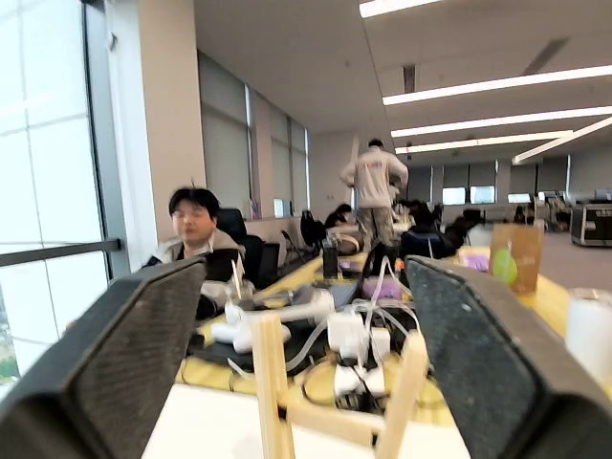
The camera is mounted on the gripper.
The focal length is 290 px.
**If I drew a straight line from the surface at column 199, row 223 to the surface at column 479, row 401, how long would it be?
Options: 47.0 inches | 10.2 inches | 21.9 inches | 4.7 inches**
47.0 inches

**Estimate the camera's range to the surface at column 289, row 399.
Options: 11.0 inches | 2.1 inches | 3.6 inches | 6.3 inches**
11.0 inches

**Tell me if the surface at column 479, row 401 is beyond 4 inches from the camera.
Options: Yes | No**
No

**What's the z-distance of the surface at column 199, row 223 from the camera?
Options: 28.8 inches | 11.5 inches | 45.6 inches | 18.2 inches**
45.6 inches

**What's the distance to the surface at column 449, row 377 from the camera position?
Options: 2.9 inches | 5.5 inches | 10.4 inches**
2.9 inches

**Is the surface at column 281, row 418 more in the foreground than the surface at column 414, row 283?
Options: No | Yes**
No

